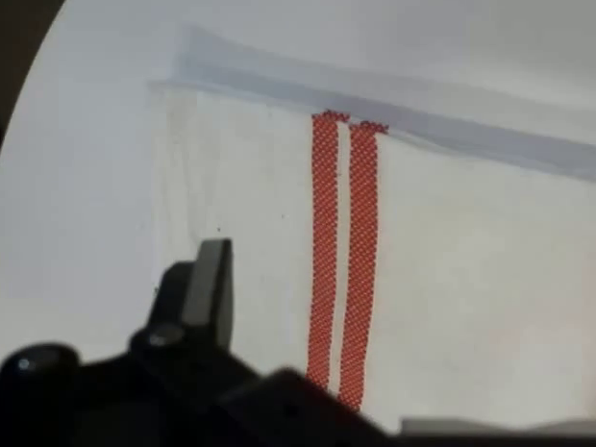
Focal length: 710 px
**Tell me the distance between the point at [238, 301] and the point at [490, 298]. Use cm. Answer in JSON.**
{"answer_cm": 10.4}

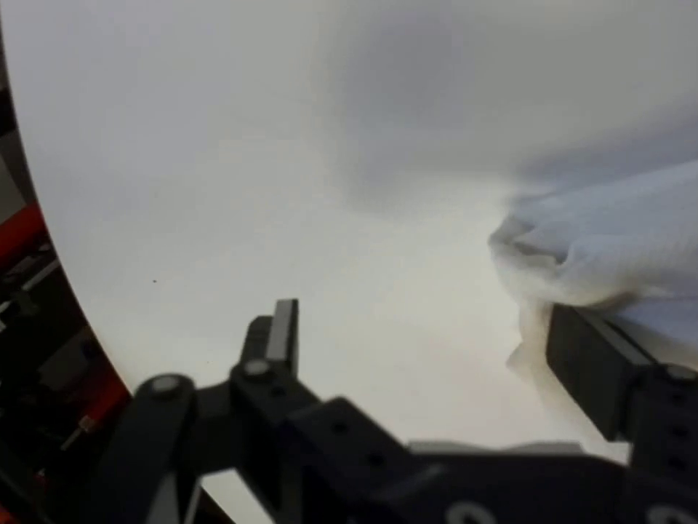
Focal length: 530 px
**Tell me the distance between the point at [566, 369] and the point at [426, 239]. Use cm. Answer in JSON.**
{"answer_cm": 6.3}

